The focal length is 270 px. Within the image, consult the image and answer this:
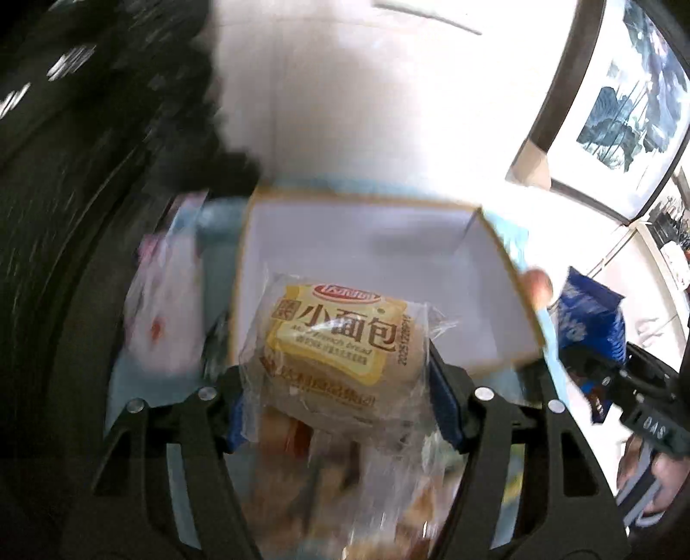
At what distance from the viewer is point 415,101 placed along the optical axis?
35.1 cm

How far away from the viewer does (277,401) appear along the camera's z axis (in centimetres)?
9.4

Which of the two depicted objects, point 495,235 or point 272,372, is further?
point 495,235

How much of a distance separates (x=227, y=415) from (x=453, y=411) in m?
0.07

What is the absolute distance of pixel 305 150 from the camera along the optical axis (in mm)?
421

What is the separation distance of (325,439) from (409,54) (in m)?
0.51

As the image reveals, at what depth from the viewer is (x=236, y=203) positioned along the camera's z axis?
382 mm

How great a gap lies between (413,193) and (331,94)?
0.25 meters

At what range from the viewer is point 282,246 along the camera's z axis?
14.36 inches

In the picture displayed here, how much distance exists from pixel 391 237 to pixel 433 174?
0.20 metres

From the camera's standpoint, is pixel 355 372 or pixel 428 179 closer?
pixel 355 372

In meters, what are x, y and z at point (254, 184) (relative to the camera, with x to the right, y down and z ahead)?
(-0.146, -0.148, 0.394)

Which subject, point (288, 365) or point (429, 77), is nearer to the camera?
point (288, 365)

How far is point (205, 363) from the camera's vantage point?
0.27m

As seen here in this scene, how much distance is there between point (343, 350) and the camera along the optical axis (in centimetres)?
9.4

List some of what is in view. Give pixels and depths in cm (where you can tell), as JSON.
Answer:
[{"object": "white packet", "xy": [164, 310], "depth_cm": 25.2}, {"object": "blue bag", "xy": [591, 319]}, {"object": "open white box", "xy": [388, 241], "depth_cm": 38.1}, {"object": "clear-wrapped bread bun", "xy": [341, 340]}]

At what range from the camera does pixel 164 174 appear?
32.9 cm

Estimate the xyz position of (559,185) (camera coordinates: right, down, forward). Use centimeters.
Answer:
(46.7, -19.7, 41.6)
